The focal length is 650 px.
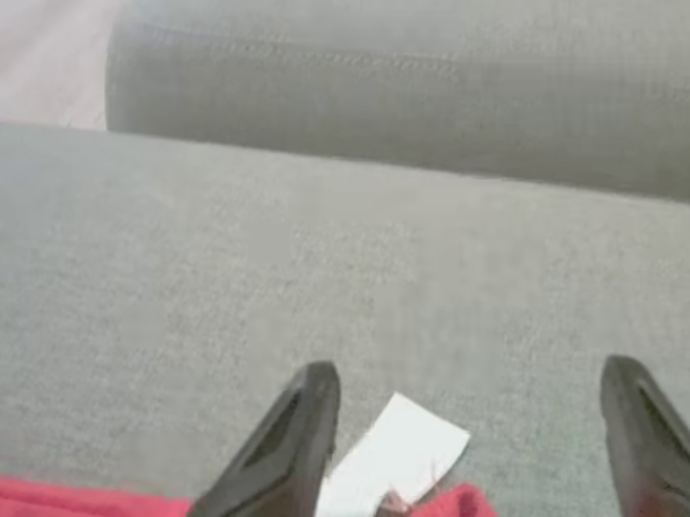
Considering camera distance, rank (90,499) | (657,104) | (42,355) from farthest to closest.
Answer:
(657,104) > (42,355) > (90,499)

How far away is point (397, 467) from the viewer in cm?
17.0

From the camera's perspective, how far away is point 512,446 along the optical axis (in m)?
0.17

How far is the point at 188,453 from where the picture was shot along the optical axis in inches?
7.09

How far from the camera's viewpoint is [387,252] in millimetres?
244

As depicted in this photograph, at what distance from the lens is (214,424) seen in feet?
0.61

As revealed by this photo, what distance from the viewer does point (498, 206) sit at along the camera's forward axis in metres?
0.27

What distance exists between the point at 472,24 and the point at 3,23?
1098mm

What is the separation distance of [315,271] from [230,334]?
0.131 ft

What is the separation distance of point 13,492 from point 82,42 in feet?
3.82

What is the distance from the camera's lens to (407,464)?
0.17 m

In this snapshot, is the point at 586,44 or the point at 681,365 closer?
the point at 681,365

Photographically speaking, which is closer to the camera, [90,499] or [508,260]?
[90,499]

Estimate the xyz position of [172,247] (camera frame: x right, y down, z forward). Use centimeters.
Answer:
(-6.1, -0.3, 25.2)

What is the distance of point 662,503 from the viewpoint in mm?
74

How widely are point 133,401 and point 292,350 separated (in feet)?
0.15

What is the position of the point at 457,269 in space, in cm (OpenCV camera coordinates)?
(4.1, 0.4, 23.3)
